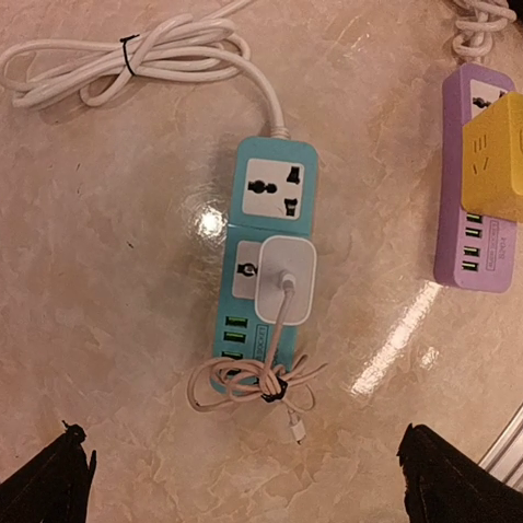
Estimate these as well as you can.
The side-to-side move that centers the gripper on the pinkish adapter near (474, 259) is 5.9 inches right.
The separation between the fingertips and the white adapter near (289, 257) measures 4.2 inches.
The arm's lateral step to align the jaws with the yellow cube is 5.3 inches right.
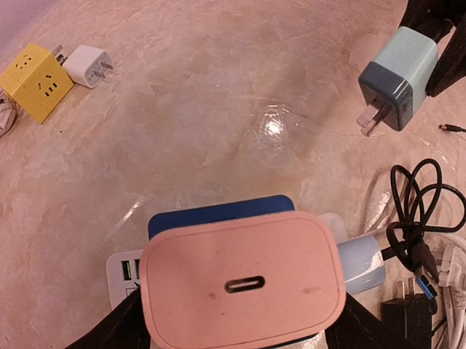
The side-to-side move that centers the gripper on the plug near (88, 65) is 5.8 inches left.
